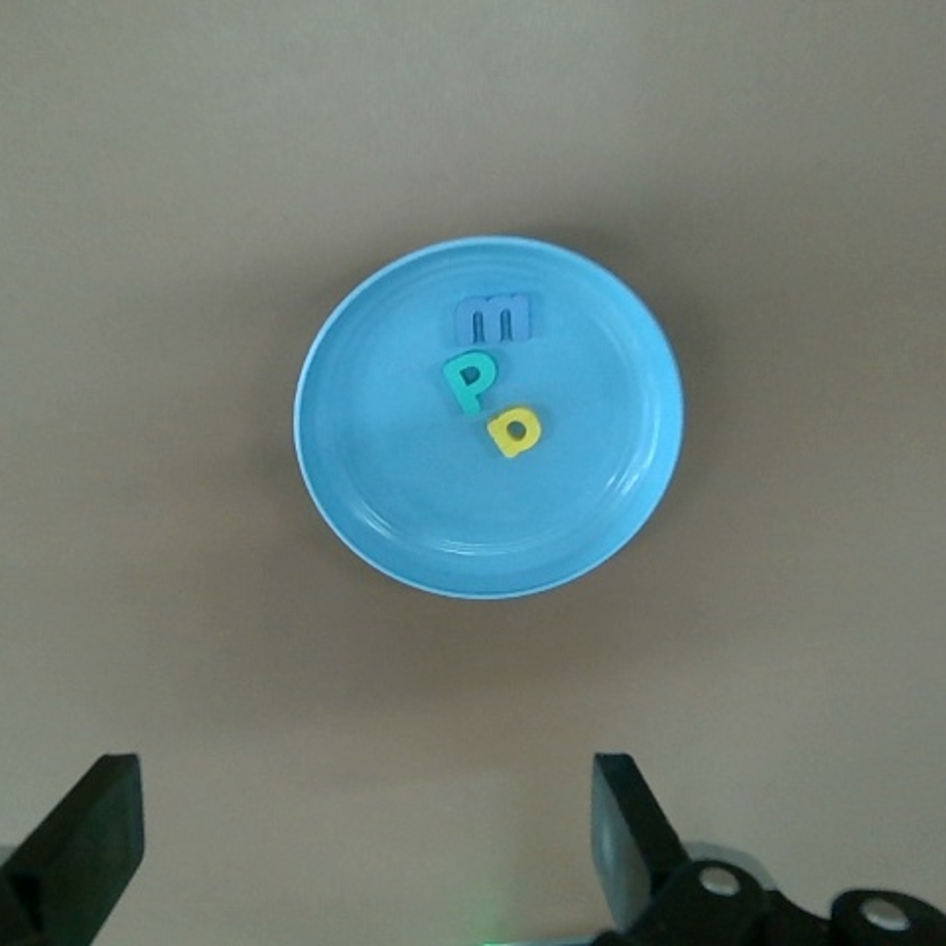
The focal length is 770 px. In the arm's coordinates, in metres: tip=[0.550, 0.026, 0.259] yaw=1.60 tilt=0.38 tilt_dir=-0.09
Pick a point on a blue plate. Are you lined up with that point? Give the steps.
Blue plate: pixel (375, 513)
Going straight down, the gripper lands at: (418, 376)
Offset right in the picture ~ -0.025 m
Offset up in the picture ~ -0.075 m
Picture right, in the arm's axes = (cos(yaw), sin(yaw)) = (cos(1.60), sin(1.60)) = (-0.029, 1.000)
Picture up, in the arm's axes = (-sin(yaw), cos(yaw)) = (-1.000, -0.029)
Move = offset right * picture right + offset up * picture up = -0.025 * (-0.029, 1.000) + (-0.075) * (-1.000, -0.029) = (0.076, -0.023) m
Target = tip + move = (0.550, 0.026) + (0.076, -0.023) = (0.626, 0.003) m
Length of the move = sqrt(0.076**2 + (-0.023)**2) = 0.079 m
Lined up (within 0.02 m)? 0.079 >= 0.02, so no
